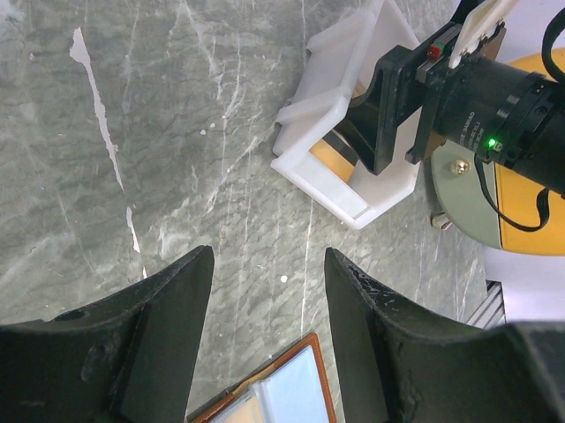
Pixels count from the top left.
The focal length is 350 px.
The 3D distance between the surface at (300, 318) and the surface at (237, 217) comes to 12 centimeters.
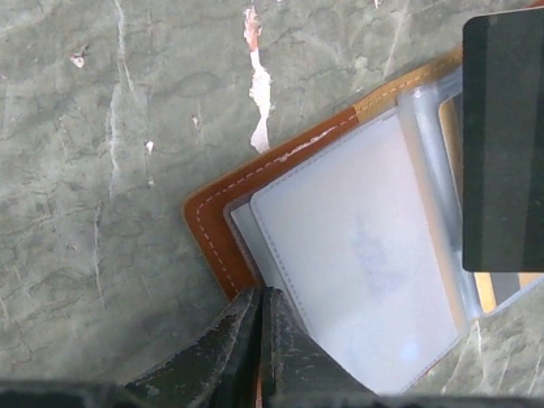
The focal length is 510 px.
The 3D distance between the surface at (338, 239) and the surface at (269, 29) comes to 6 centimeters.
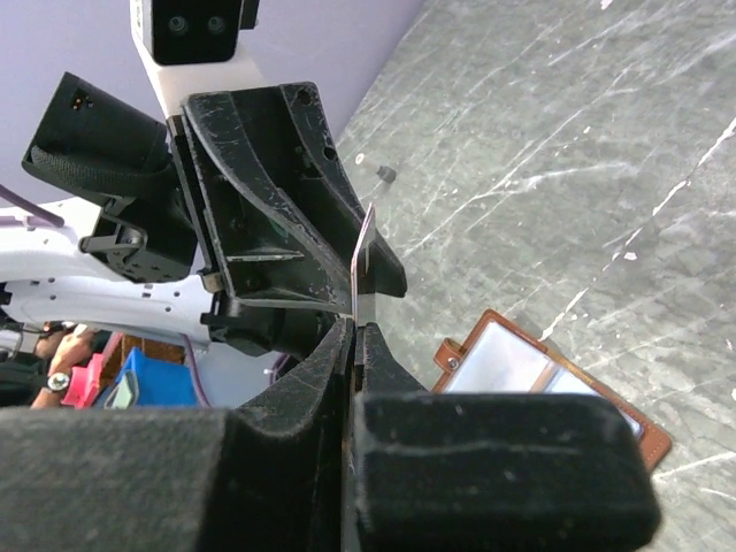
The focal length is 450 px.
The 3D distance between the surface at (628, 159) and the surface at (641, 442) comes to 21 centimeters.
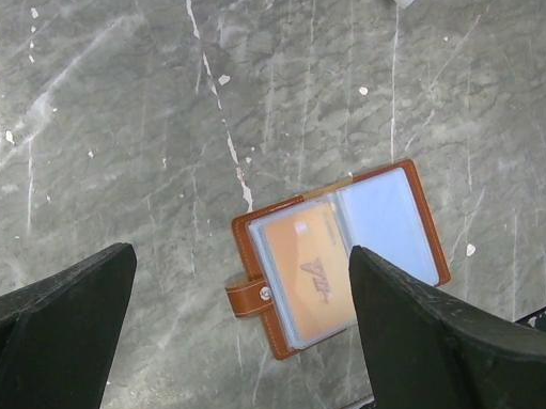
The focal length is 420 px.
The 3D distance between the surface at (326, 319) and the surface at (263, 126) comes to 15 centimeters.
